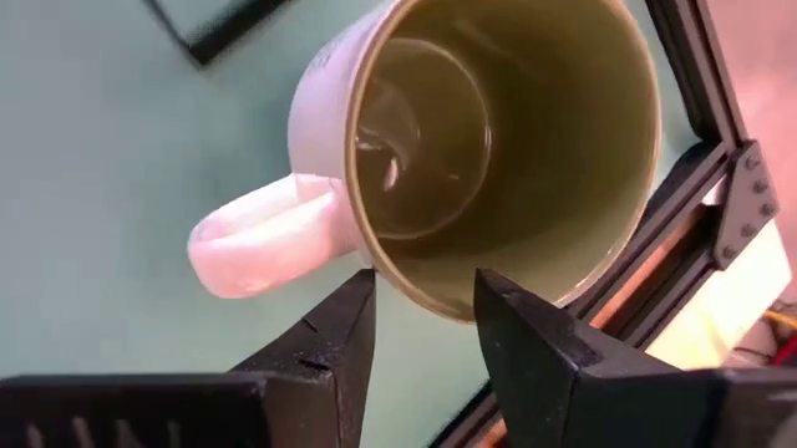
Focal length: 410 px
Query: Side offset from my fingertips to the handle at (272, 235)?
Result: 4 cm left.
